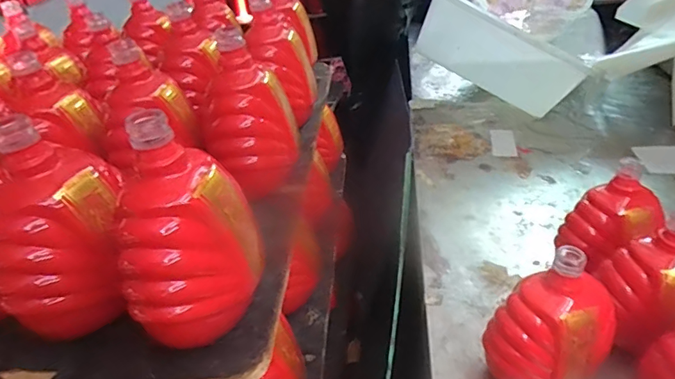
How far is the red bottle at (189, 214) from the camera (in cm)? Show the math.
Edge pixels: (163, 112), (163, 345)
Real size ≈ 16.6 cm
Size in pixels = 345 - 112 = 233 px
Focal length ≈ 470 px
Distance = focal length × real size / size in pixels = 470 × 16.6 / 233 = 33.5 cm
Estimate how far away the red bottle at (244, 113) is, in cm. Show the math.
Edge pixels: (213, 35), (285, 179)
Real size ≈ 16.8 cm
Size in pixels = √((285 - 213)² + (179 - 35)²) = 161 px
Distance = focal length × real size / size in pixels = 470 × 16.8 / 161 = 49.0 cm
